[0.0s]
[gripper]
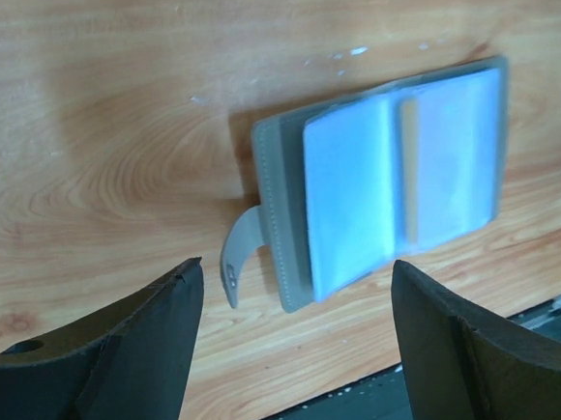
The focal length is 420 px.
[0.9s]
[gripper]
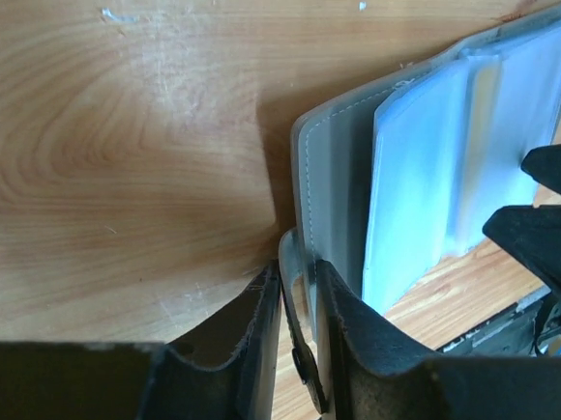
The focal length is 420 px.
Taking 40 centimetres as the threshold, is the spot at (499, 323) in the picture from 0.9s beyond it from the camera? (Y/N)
N.
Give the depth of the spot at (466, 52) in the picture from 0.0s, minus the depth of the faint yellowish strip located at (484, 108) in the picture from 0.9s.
6.5 centimetres.
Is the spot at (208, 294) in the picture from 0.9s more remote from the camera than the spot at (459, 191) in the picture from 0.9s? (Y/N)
N.
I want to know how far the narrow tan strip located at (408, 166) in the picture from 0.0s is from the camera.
21.4 centimetres.
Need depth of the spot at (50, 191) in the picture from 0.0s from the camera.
17.2 centimetres.
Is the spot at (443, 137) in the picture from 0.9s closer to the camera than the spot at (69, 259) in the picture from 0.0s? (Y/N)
Y.
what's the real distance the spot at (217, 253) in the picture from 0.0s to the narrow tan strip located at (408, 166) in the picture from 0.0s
10.7 centimetres.
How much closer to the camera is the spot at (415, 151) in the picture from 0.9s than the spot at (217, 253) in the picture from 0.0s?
6.7 centimetres.
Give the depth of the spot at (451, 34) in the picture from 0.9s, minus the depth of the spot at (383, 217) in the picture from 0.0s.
-7.1 centimetres.
